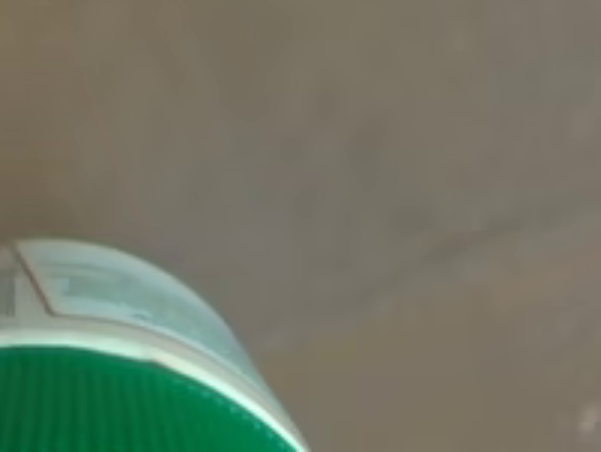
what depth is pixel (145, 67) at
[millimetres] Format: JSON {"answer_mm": 257}
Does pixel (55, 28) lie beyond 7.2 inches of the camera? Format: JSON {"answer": true}
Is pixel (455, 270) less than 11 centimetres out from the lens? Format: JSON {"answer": false}
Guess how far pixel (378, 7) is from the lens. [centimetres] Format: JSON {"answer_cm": 22.8}
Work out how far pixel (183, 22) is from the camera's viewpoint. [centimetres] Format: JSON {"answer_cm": 25.0}
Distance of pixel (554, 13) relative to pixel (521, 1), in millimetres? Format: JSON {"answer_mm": 7}
